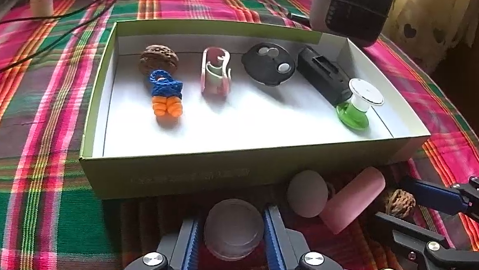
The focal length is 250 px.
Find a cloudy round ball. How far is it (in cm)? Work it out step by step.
Location: (233, 229)
Opposite edges: (233, 198), (233, 261)
Size in the image = 261 - 198 = 63 px
True size ~ 3.0 cm
Distance from the camera = focal length * true size / size in the image = 250 * 3.0 / 63 = 11.9 cm
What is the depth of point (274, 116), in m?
0.19
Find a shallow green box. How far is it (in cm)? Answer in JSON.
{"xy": [189, 173], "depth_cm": 11.9}
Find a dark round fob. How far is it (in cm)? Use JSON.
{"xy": [268, 63], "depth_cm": 20.5}
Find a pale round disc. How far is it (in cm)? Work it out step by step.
Location: (307, 198)
Opposite edges: (297, 215), (317, 172)
Size in the image = sqrt((317 - 297)**2 + (215 - 172)**2) = 47 px
True size ~ 2.5 cm
Distance from the camera = focal length * true size / size in the image = 250 * 2.5 / 47 = 13.3 cm
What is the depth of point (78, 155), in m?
0.14
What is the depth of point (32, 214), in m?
0.11
